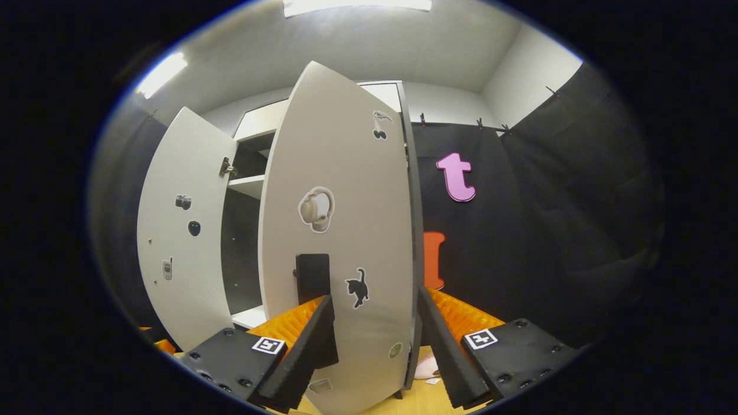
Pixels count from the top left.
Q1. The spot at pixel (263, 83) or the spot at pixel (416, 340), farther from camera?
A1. Looks like the spot at pixel (263, 83).

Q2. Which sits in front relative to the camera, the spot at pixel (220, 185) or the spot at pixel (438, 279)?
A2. The spot at pixel (220, 185) is closest.

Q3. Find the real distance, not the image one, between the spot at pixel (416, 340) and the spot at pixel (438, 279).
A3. Just about 52.4 cm.

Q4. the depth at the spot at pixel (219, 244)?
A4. The spot at pixel (219, 244) sits about 41.1 cm away.

